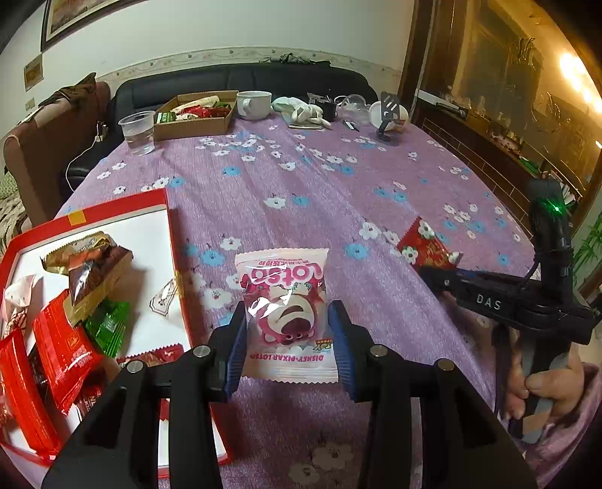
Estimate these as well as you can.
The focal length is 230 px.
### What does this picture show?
It shows black gripper jaws around a pink and white snack packet over a table covered with a purple flowered cloth.

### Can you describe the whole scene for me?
A table with a purple flowered cloth stands in a living room, with a tray of wrapped snacks on the left and cups and other odds and ends at the far end. A black gripper in the foreground is around a pink and white packet, while a hand on the right holds another black gripper device near a red packet. A dark sofa and a brown armchair are behind the table.

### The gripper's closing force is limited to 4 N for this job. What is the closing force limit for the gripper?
The closing force limit is 4 N.

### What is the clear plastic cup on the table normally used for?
It is normally used for holding drinks.

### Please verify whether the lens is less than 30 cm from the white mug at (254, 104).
no

